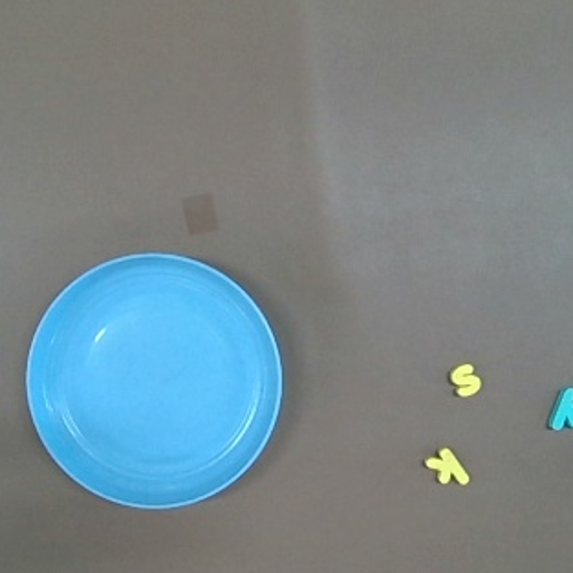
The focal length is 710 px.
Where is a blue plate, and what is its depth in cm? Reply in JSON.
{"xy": [156, 381], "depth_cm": 56.8}
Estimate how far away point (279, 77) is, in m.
0.561
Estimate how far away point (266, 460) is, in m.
0.574
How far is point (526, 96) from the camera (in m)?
0.557
